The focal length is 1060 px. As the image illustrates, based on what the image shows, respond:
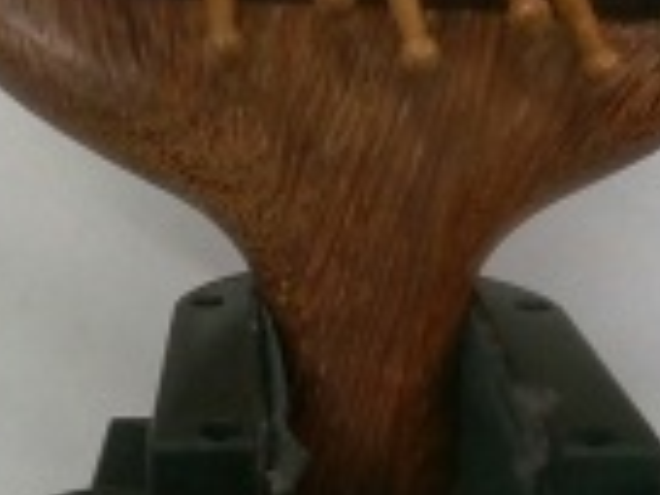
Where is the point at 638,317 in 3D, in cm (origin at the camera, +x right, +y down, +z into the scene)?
(5.2, 1.2, 18.3)

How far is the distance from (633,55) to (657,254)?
11.3cm

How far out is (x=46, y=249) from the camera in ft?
0.583

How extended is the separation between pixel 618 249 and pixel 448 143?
11.8 centimetres

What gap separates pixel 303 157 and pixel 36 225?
11.3 cm

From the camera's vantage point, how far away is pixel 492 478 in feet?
0.249

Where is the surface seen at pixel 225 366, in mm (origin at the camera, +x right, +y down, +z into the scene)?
(-8, 9, 77)

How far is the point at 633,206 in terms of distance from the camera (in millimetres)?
193

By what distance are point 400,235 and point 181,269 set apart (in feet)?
0.340

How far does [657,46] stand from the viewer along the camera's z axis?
0.272 ft

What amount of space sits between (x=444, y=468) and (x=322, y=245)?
21mm

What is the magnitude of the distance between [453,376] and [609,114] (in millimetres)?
23

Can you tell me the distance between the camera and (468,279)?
0.083 meters

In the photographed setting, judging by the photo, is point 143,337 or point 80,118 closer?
point 80,118

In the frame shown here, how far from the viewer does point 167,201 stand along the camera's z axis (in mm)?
185

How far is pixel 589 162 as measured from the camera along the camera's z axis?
0.084m

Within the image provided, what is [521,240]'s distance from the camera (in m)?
0.188

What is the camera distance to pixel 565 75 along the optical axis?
0.265 ft

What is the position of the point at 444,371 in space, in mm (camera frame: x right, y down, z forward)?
(9, 10, 83)
